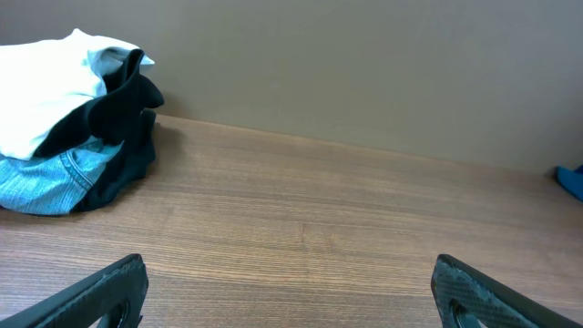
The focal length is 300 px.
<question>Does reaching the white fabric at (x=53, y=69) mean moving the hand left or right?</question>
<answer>left</answer>
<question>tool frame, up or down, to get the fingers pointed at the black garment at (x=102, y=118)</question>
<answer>down</answer>
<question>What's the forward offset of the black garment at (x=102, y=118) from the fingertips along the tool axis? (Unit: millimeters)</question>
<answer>about 275 millimeters</answer>
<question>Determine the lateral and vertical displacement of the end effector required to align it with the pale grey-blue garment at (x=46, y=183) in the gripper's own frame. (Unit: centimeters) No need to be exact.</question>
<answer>left: 25 centimeters, then down: 8 centimeters</answer>
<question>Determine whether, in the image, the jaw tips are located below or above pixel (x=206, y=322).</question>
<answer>above</answer>
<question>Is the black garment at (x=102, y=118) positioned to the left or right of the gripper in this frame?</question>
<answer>left</answer>
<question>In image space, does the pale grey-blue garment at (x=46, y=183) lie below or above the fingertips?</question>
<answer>above</answer>
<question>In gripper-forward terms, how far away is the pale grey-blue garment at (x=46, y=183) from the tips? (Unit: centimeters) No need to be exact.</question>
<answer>about 19 centimeters</answer>
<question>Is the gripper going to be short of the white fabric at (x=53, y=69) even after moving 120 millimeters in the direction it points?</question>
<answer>yes</answer>
